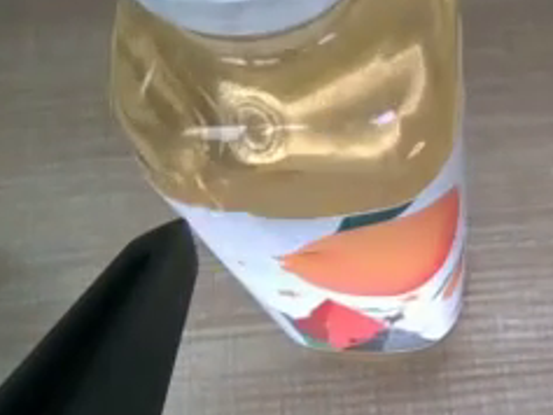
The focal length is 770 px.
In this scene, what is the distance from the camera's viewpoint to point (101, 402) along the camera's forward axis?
91 millimetres

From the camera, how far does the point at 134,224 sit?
303mm

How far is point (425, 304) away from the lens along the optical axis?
0.684 feet

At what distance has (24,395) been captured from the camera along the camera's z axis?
0.089 meters

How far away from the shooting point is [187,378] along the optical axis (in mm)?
279

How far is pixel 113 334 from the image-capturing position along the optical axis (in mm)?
98

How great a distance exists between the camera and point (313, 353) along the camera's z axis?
27.2 centimetres

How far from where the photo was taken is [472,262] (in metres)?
0.273
